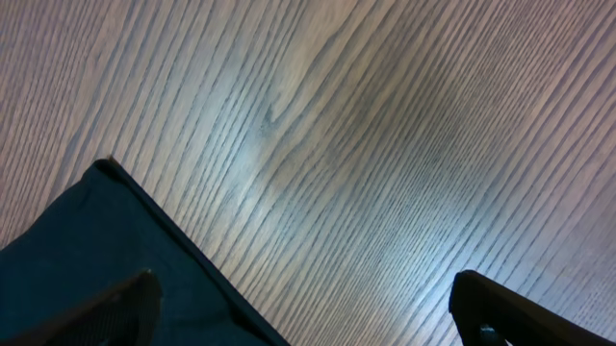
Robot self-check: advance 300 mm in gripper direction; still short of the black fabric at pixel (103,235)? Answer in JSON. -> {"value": false}
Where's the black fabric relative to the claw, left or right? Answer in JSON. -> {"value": "left"}
